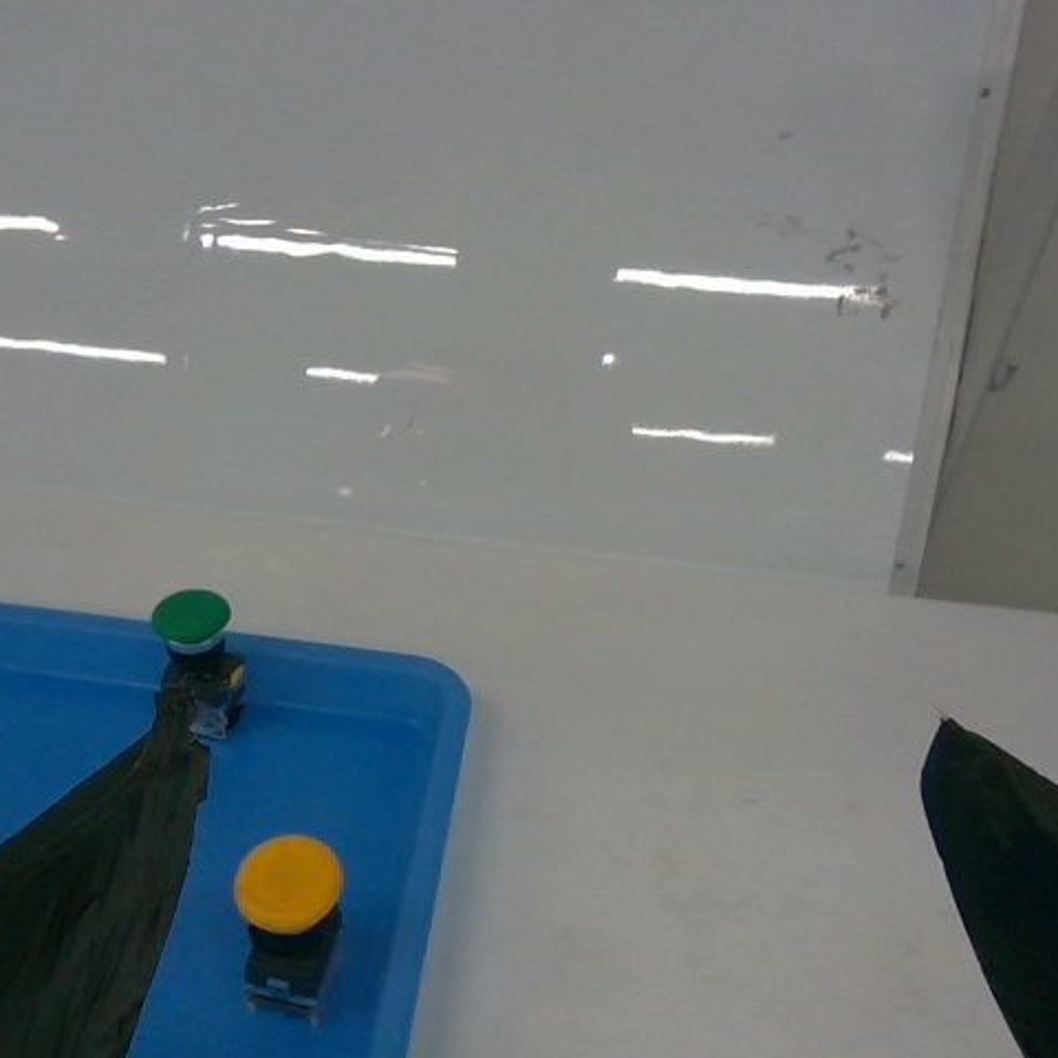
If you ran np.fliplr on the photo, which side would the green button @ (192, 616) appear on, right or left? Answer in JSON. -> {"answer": "right"}
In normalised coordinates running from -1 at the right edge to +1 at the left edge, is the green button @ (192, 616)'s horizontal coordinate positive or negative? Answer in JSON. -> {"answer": "positive"}
